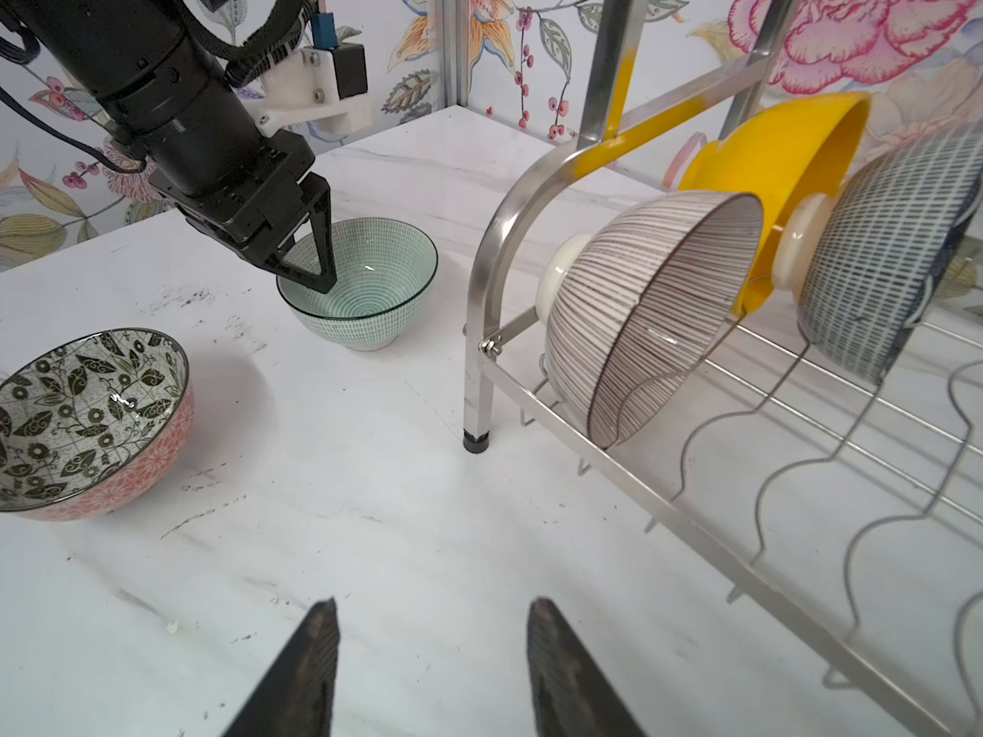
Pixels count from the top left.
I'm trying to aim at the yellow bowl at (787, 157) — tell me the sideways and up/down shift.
The move is 0.169m to the right and 0.080m up.

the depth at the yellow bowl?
0.203m from the camera.

